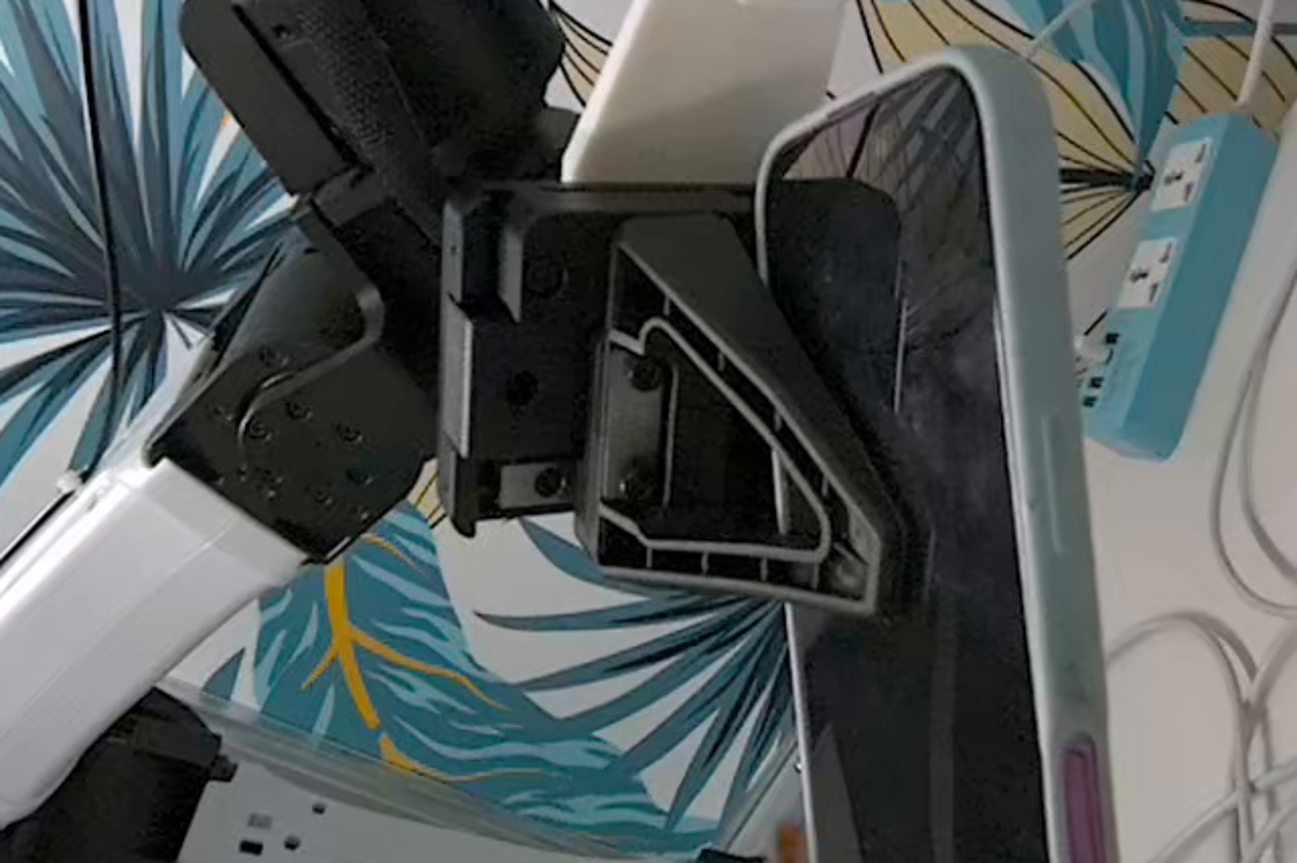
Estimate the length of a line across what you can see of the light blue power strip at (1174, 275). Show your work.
Real span ≈ 16.1 cm
Opposite edges: (1112, 447), (1233, 114)
Apparent span = √((1233 - 1112)² + (447 - 114)²) = 354 px
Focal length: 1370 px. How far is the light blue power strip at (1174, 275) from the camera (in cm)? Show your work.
Depth = focal length · real span / apparent span = 1370 · 16.1 / 354 = 62.3 cm
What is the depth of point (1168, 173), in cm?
68.1
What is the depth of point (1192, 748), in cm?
54.9
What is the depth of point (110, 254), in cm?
73.4
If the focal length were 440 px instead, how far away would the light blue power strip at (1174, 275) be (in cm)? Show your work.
Depth = focal length · real span / apparent span = 440 · 16.1 / 354 = 20.0 cm
